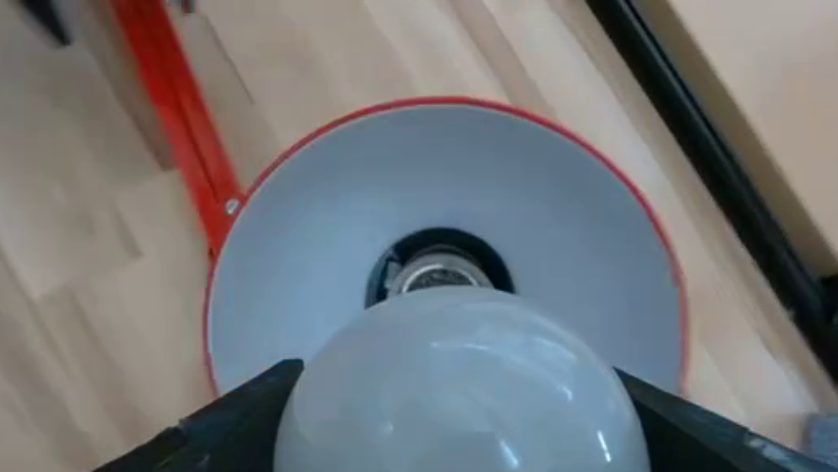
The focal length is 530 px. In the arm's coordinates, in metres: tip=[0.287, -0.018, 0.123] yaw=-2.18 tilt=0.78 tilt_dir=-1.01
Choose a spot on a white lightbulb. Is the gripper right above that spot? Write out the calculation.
White lightbulb: pixel (456, 449)
Going straight down, the gripper lands at: (452, 391)
Error right in the picture ≈ -0.016 m
Error up in the picture ≈ -0.014 m
Picture right, in the arm's axes = (cos(yaw), sin(yaw)) = (cos(-2.18), sin(-2.18)) = (-0.572, -0.820)
Picture up, in the arm's axes = (-sin(yaw), cos(yaw)) = (0.820, -0.572)
Move = error right · picture right + error up · picture up = -0.016 · (-0.572, -0.820) + (-0.014) · (0.820, -0.572) = (-0.002, 0.021) m
Goal = tip + move = (0.287, -0.018) + (-0.002, 0.021) = (0.285, 0.003) m
Distance to move = √((-0.002)² + 0.021²) = 0.021 m
Lined up (within 0.02 m)? 0.021 ≥ 0.02, so no
